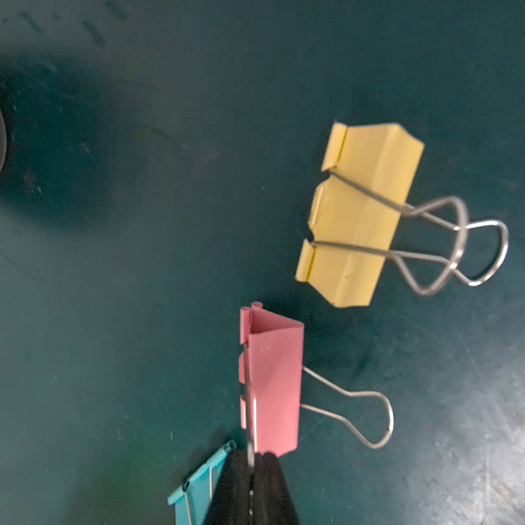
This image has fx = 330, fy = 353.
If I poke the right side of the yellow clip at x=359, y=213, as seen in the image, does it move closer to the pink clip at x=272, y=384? Yes
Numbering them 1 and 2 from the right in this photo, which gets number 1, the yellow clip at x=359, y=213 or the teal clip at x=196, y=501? The yellow clip
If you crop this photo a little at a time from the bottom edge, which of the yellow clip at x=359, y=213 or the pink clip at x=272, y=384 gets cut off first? The pink clip
